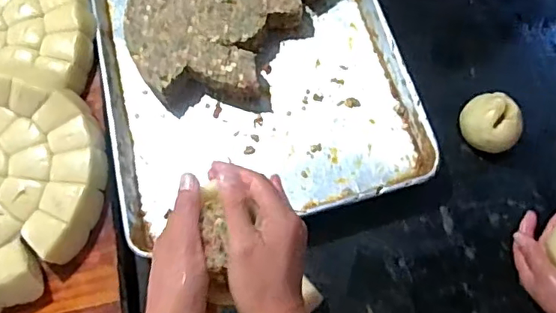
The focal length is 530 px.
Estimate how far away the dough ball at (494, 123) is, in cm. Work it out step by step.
Edges: (458, 122), (523, 122)
Real size ≈ 8.4 cm
Size in pixels = 523 - 458 = 65 px
Depth = focal length × real size / size in pixels = 530 × 8.4 / 65 = 68.5 cm
